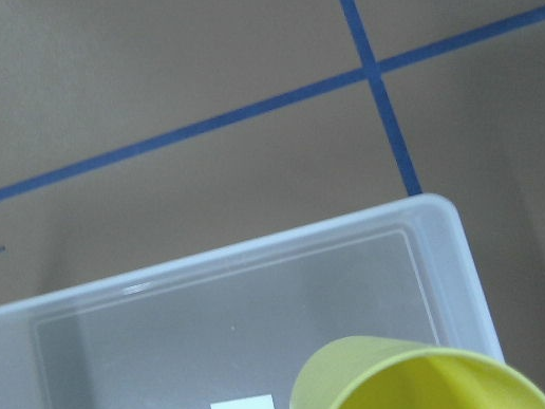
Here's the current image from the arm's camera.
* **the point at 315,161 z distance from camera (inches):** 14.0
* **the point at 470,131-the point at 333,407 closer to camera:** point at 333,407
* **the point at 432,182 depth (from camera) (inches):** 13.5
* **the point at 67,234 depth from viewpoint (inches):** 15.1
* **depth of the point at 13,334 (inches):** 15.0
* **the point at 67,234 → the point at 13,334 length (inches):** 3.5
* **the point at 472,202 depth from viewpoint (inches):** 13.3
